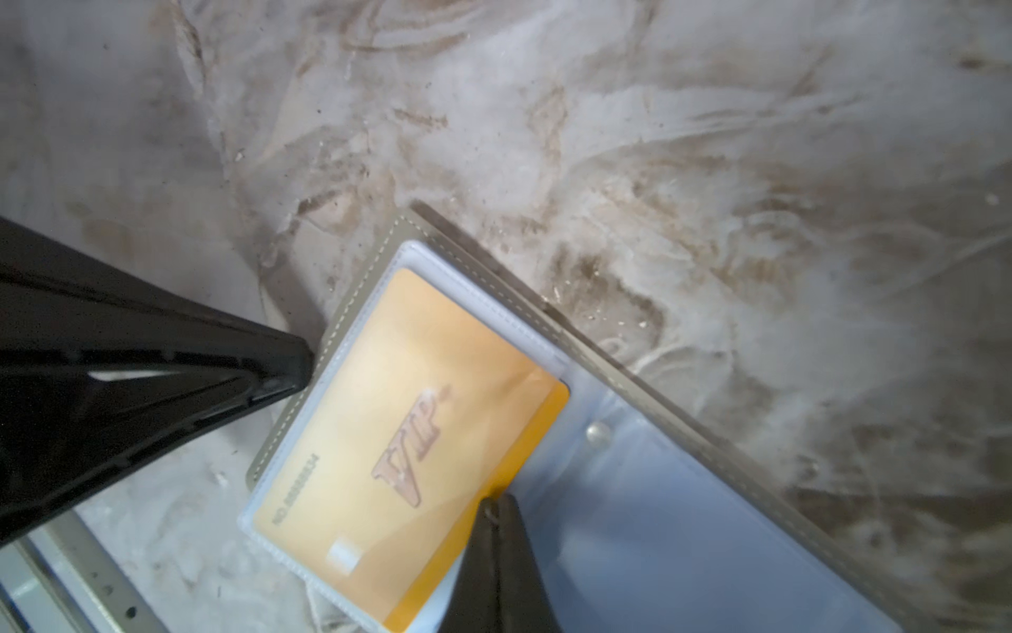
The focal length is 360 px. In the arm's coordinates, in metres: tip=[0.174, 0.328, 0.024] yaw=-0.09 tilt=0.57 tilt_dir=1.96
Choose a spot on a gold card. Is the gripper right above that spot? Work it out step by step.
Gold card: at (417, 433)
Spot straight below the gripper: (503, 501)
Gap right in the image ≈ -0.020 m
Gap up in the image ≈ 0.020 m
Image right, in the arm's axes = (cos(yaw), sin(yaw)) = (cos(-0.09), sin(-0.09)) = (0.996, -0.090)
Image up, in the arm's axes = (-sin(yaw), cos(yaw)) = (0.090, 0.996)
Move = gap right × image right + gap up × image up = -0.020 × (0.996, -0.090) + 0.020 × (0.090, 0.996) = (-0.018, 0.022) m
Target = tip + move = (0.174, 0.328) + (-0.018, 0.022) = (0.156, 0.350) m
Distance to move = √((-0.018)² + 0.022²) = 0.028 m
Lined up (within 0.02 m)? 0.028 ≥ 0.02, so no
